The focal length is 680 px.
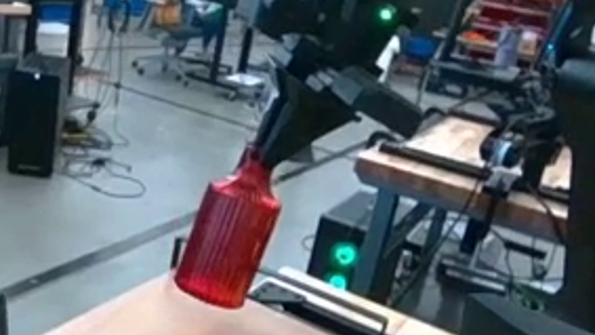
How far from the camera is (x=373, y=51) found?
48.0 centimetres

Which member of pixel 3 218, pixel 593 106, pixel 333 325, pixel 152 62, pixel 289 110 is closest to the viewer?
pixel 289 110

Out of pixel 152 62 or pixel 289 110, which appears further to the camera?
pixel 152 62

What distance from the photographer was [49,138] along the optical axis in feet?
11.41

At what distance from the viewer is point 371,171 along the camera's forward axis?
6.129ft

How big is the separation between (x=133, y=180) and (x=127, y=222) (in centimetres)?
62.7

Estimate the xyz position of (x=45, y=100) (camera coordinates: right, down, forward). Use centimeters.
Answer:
(-132.0, -35.5, 342.3)

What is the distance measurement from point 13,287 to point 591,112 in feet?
7.40

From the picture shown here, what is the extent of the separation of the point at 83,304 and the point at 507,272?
64.91 inches

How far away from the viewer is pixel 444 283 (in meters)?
2.69

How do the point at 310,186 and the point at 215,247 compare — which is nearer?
the point at 215,247

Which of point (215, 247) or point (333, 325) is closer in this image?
point (215, 247)

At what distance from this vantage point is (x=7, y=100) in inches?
133.42

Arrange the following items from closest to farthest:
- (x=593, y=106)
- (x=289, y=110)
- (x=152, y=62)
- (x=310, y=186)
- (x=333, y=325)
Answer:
(x=289, y=110) < (x=593, y=106) < (x=333, y=325) < (x=310, y=186) < (x=152, y=62)

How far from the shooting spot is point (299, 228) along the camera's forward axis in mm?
3579

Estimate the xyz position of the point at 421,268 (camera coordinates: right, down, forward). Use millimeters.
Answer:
(453, 385, 2665)

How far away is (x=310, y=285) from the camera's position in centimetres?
99.4

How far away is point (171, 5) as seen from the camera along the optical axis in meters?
5.61

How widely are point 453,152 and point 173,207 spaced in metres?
1.86

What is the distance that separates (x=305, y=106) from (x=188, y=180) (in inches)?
141.96

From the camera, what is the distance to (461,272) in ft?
8.82

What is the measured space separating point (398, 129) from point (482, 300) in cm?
34.3

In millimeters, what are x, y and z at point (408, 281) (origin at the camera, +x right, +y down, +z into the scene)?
(399, 425, 2610)
